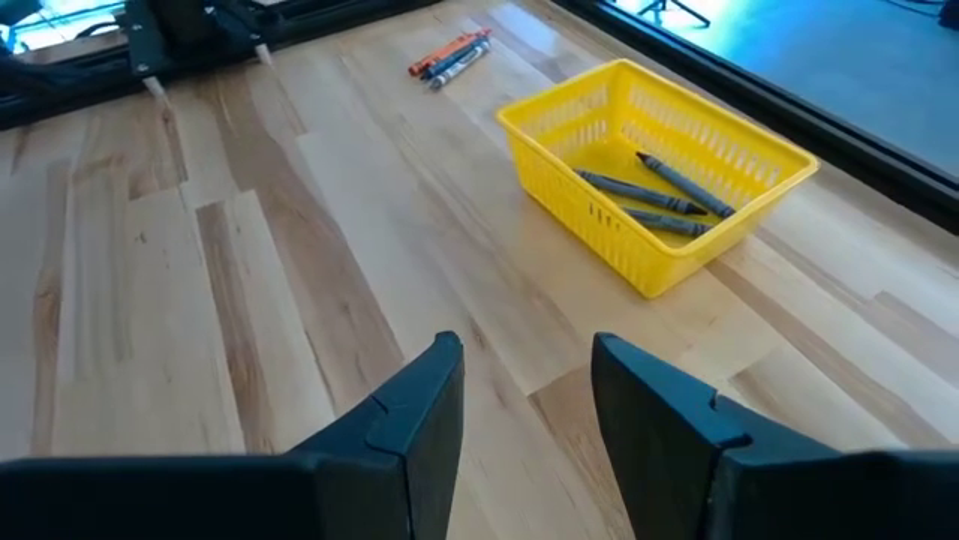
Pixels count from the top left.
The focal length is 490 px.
### Work out how the tool tip must move in its own frame to touch the yellow bin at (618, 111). Give it in inches.
3 inches to the right, 2 inches up, 11 inches forward.

### The grey crayon at (700, 195) sits on which side of the fingers, left or right?
Right.

### How much more forward travel do the fingers need to be level with the grey crayon at (700, 195), in inches?
Around 8 inches.

